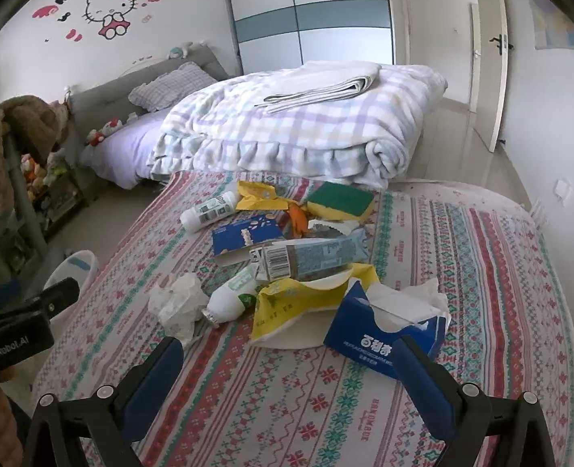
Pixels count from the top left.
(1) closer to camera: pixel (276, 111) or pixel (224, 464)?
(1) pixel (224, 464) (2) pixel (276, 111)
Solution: 1
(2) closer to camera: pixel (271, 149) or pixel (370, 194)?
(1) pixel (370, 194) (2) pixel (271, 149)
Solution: 1
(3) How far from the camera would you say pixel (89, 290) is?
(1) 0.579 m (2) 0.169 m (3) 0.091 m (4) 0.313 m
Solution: 4
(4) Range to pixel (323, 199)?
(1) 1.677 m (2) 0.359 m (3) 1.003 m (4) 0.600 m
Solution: 2
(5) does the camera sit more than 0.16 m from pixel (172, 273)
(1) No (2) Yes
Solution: 2
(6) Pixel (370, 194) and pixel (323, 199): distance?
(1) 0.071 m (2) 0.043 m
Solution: 1
